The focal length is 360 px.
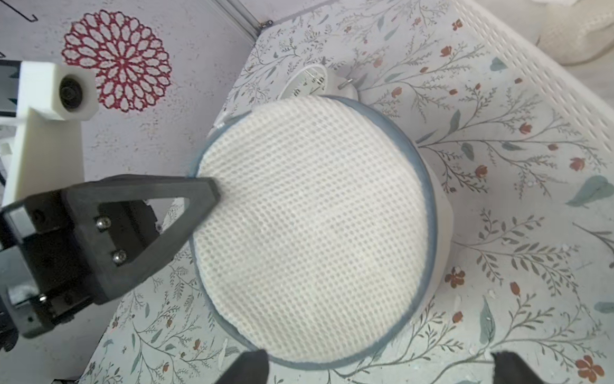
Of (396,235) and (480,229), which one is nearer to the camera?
(396,235)

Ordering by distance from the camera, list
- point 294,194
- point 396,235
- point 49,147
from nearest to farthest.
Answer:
point 396,235 → point 294,194 → point 49,147

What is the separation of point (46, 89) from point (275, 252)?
0.162 metres

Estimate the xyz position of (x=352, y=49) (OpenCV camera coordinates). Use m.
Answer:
(0.073, -0.208, 0.540)

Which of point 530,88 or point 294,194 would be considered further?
point 530,88

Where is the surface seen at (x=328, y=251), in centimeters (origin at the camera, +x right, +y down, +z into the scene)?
(1.6, 3.5, 23.3)

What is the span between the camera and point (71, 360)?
28.24 inches

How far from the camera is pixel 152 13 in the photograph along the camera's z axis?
0.761 metres

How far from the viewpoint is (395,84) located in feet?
1.430

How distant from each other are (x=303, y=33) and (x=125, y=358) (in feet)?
1.861

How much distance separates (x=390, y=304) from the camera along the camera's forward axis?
217 mm

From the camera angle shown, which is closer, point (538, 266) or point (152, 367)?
point (538, 266)

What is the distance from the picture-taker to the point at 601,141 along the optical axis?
220 millimetres

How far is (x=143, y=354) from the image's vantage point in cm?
55.5

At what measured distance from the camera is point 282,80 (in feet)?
2.123

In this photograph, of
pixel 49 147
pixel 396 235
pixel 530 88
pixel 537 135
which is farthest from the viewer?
pixel 530 88

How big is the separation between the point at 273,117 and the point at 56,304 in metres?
0.154

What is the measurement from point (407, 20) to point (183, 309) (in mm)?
488

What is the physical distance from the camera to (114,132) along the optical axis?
2.412ft

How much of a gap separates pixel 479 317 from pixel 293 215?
159mm

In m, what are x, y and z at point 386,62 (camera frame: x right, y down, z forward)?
(0.110, -0.166, 0.467)

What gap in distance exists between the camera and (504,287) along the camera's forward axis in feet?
0.819

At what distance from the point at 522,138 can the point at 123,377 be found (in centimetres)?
58.9
